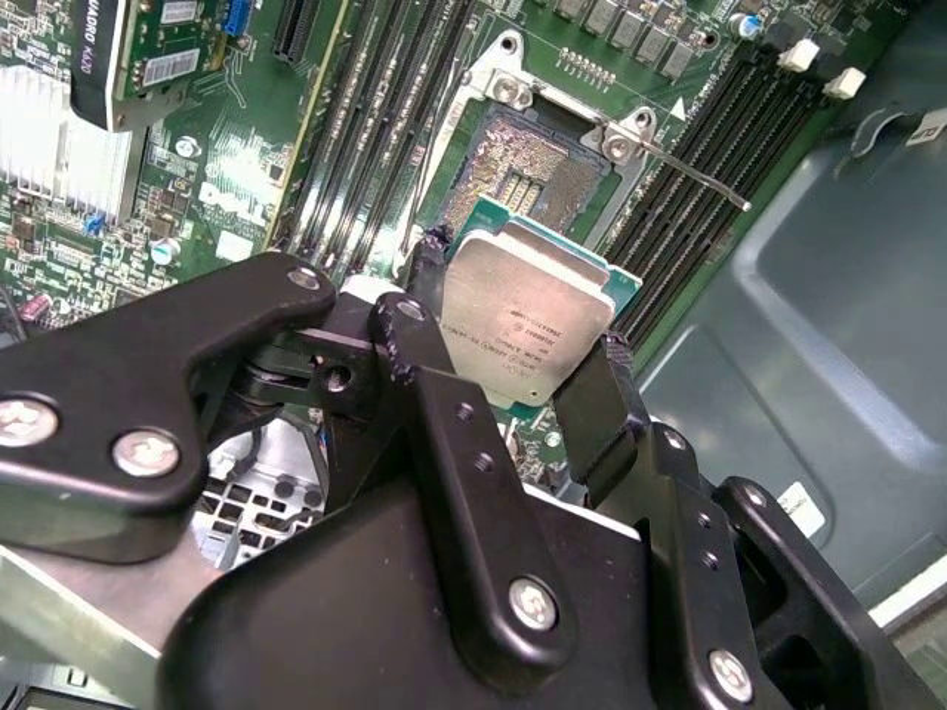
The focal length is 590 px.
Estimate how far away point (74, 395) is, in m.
0.062
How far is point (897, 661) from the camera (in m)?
0.088
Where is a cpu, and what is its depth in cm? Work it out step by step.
Pixel: (536, 296)
Opposite edges: (446, 271), (586, 353)
Size in the image = sqrt((586 - 446)^2 + (353 - 271)^2) = 162 px
True size ≈ 4.2 cm
Depth = focal length * true size / size in the image = 590 * 4.2 / 162 = 15.3 cm
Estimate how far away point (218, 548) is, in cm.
28.3
